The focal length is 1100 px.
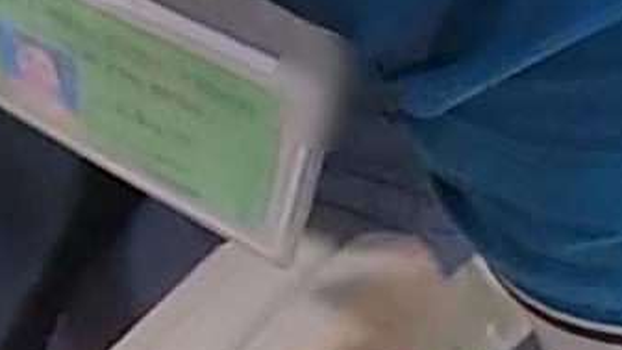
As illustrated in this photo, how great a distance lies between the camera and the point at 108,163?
26.1cm

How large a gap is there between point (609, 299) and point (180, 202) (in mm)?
95

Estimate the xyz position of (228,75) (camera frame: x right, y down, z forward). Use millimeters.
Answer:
(-16, -20, 215)

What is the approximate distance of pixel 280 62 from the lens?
0.206 m

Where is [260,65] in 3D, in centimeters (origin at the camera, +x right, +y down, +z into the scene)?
(-1.0, -2.1, 21.0)

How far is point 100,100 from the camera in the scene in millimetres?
245

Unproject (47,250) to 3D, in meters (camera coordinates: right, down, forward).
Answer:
(-0.151, 0.044, 0.622)

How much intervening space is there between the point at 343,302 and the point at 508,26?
0.220m

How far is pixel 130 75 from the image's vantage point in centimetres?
23.2

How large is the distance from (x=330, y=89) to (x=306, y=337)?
0.577ft

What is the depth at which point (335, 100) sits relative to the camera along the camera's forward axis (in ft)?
0.677

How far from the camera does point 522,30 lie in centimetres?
16.7

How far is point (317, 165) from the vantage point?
22.4 cm

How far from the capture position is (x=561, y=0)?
15.6cm

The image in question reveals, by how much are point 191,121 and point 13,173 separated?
411 millimetres

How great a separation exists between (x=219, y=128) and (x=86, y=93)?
0.036 metres

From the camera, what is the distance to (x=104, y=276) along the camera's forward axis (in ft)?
1.947
